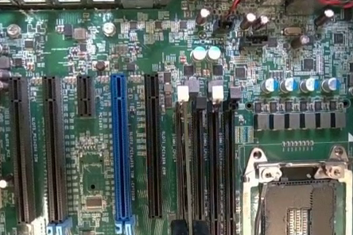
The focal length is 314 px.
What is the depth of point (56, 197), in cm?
19.3
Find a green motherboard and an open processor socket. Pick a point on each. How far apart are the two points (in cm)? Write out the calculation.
Green motherboard: at (94, 179), depth ~ 20.2 cm
Open processor socket: at (300, 211), depth ~ 21.0 cm
Offset across the image ~ 13.9 cm
Depth offset = 21.0 - 20.2 = 0.8 cm
Straight-line distance = sqrt(offset across the image**2 + depth offset**2) = sqrt(13.9**2 + 0.8**2) = 13.9 cm
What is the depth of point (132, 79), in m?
0.20
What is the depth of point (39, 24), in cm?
19.5
